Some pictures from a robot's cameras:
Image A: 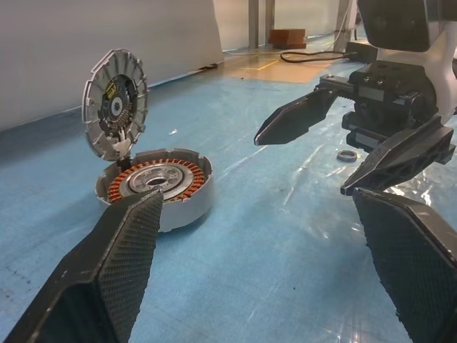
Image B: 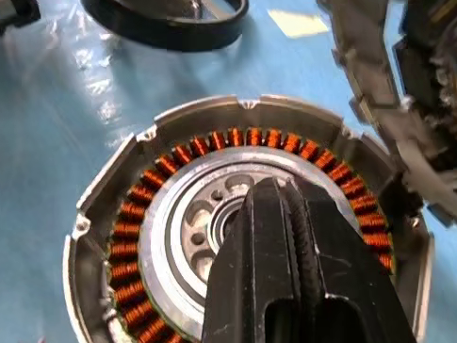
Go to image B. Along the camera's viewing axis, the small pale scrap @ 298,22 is 203 millimetres out.
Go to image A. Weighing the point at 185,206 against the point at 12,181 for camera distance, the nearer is the point at 185,206.
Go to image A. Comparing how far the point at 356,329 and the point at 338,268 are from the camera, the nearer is the point at 356,329.
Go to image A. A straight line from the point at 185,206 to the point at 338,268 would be 107 millimetres long.
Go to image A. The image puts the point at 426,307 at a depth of 67 millimetres.
